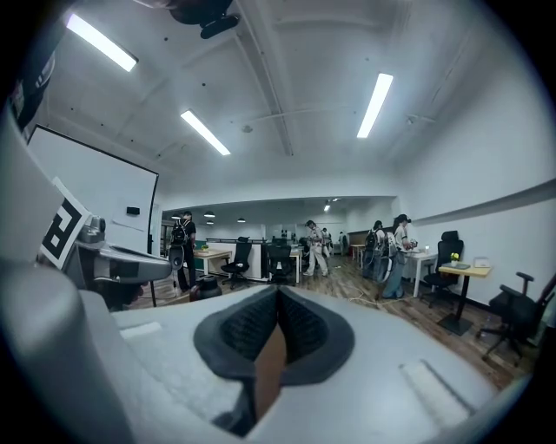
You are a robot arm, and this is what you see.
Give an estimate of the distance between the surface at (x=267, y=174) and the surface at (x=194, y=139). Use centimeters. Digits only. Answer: 202.7
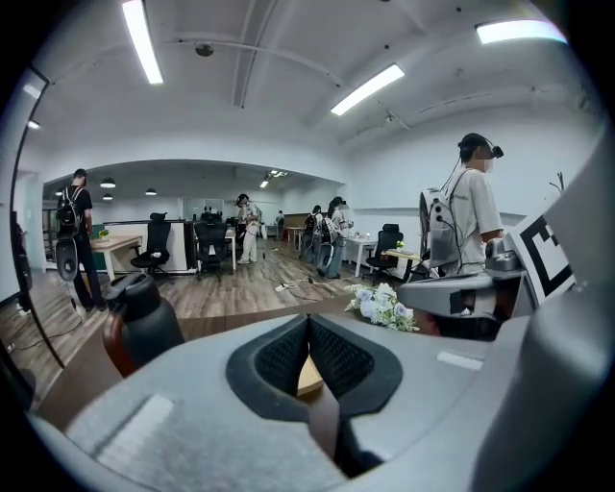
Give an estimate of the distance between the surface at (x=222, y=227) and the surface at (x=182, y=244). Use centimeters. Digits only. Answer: 85.3
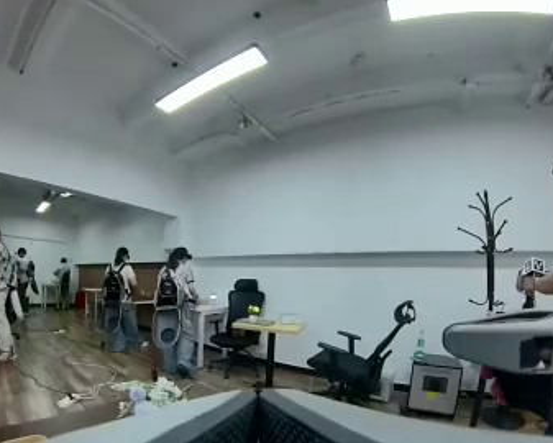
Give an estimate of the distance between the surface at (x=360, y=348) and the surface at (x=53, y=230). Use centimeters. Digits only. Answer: 650.3
